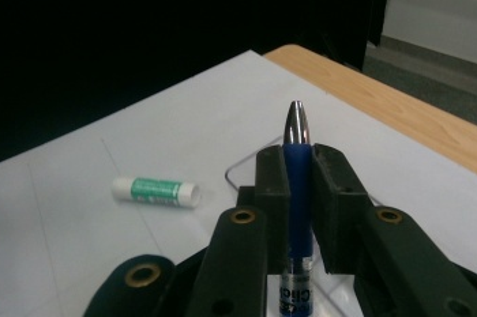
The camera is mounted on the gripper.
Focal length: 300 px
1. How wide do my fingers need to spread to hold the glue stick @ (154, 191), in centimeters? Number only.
2.5
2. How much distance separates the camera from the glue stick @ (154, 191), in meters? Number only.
0.314
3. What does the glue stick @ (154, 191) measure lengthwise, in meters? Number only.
0.098
